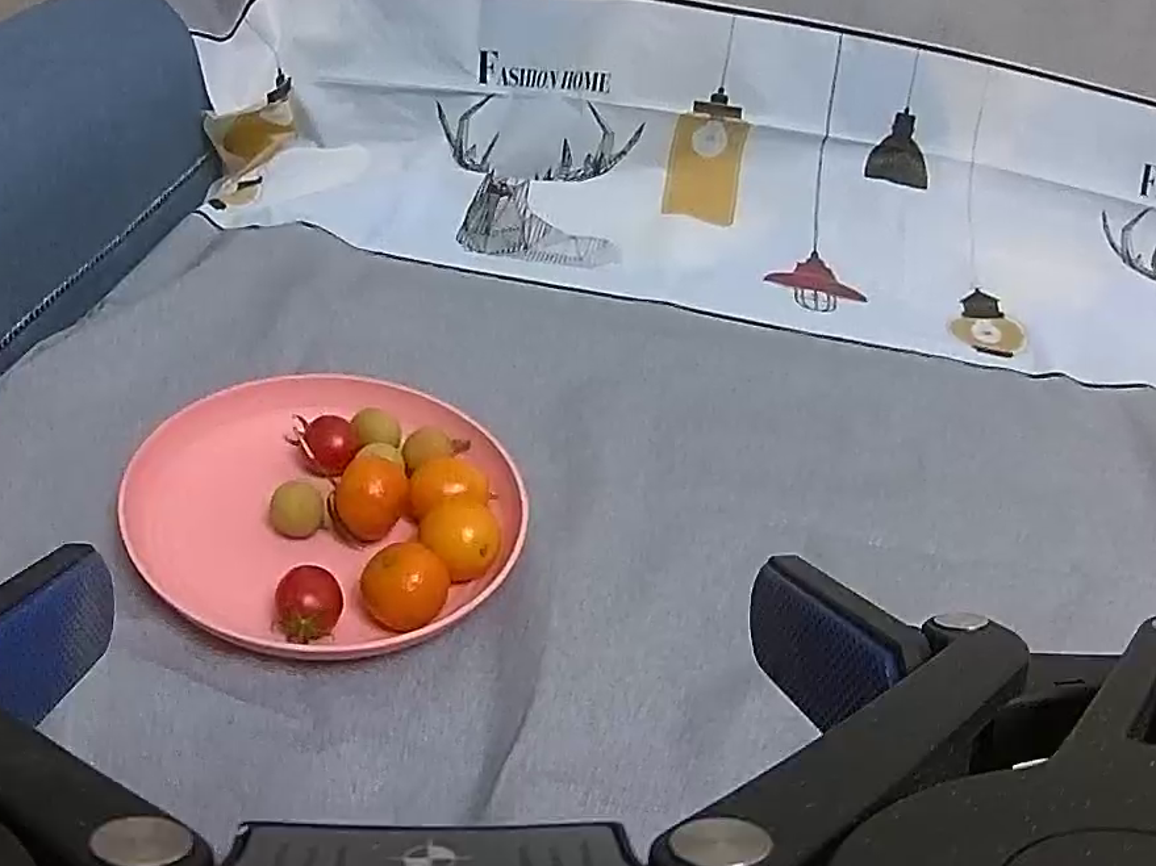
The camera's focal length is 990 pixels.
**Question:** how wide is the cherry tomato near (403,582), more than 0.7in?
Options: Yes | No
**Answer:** Yes

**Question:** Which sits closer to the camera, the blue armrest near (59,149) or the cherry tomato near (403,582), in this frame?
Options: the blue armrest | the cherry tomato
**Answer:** the cherry tomato

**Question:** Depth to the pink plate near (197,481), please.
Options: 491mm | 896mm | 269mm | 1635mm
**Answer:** 491mm

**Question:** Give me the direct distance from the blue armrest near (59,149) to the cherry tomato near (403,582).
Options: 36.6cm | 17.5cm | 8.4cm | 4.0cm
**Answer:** 36.6cm

